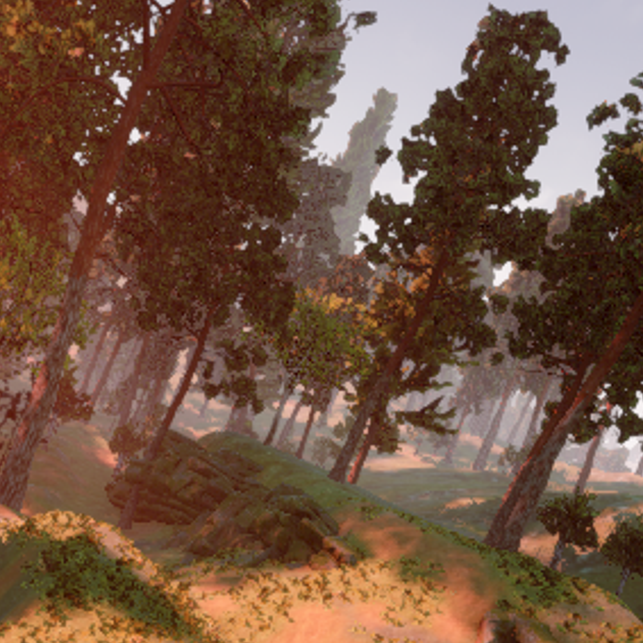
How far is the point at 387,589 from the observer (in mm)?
29575

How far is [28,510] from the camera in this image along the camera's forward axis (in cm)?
4224

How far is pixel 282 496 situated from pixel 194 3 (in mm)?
37257

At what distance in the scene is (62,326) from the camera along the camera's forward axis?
3834 centimetres

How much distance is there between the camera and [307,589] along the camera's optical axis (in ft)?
96.9

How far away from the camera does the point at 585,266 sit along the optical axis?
4291cm

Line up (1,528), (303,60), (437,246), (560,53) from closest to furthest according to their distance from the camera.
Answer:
1. (1,528)
2. (303,60)
3. (560,53)
4. (437,246)

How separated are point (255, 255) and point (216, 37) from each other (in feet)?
45.2

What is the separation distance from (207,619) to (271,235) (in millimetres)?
24205

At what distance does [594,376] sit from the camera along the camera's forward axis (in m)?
36.1

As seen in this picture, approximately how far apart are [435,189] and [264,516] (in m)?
21.4

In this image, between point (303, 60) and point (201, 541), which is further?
point (303, 60)

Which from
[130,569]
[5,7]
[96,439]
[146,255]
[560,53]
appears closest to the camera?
[130,569]

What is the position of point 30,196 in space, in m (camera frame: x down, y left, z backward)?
(-10.16, 23.63, -56.54)

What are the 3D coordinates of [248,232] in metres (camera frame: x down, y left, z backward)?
(-5.24, 4.68, -44.60)

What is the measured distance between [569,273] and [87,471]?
3944 centimetres

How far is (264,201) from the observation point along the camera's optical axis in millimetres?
47512

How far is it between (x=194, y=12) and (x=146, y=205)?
1257 centimetres

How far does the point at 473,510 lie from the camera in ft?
199

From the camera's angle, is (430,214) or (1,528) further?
(430,214)

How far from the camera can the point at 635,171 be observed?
114ft

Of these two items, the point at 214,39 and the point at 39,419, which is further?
the point at 214,39

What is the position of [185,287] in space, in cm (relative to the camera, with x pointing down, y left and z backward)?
(-207, 870, -4499)
